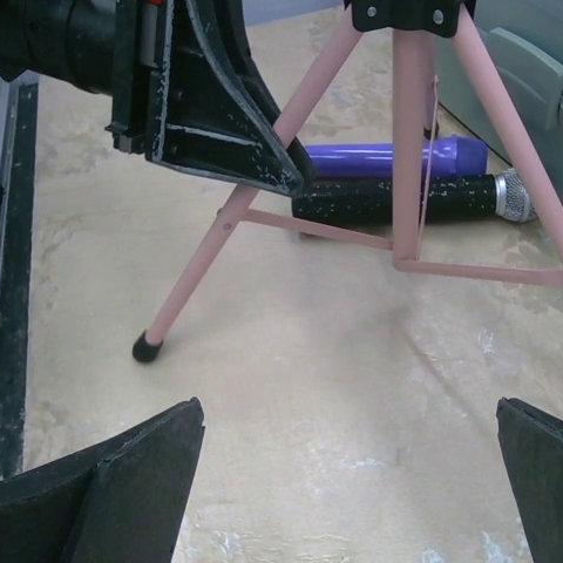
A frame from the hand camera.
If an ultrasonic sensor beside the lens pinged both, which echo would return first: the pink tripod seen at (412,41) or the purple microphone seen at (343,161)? the pink tripod
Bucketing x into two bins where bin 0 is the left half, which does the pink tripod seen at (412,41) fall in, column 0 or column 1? column 1
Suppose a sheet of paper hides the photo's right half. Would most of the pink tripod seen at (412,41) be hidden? yes
